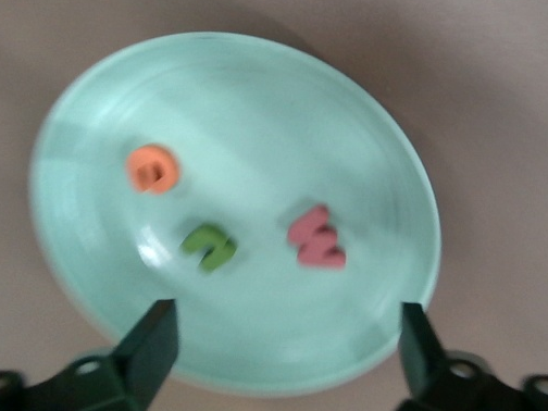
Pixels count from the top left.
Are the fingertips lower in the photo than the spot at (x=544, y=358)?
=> no
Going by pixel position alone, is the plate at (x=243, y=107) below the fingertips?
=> no
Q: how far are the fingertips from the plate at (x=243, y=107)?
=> 9.6 cm
